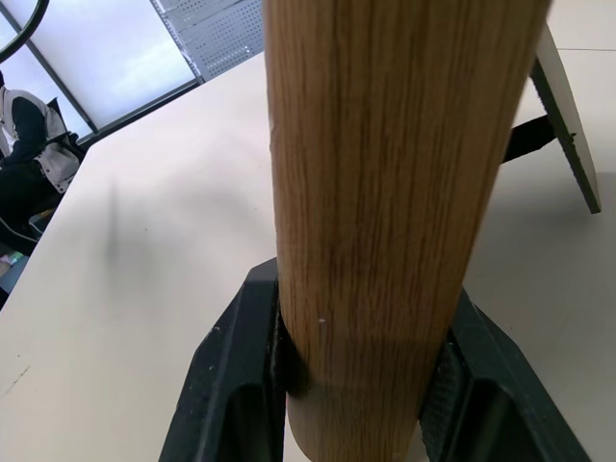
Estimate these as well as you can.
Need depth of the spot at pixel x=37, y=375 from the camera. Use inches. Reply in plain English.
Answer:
Relative to the camera, the spot at pixel x=37, y=375 sits at a depth of 8.0 in.
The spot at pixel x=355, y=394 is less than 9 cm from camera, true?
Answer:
Yes
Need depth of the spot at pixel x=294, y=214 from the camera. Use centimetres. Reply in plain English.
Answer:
Seen from the camera, the spot at pixel x=294, y=214 lies at a depth of 5.5 cm.
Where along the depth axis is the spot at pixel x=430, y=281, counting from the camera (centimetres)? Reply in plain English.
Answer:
The spot at pixel x=430, y=281 sits 5.6 cm from the camera.
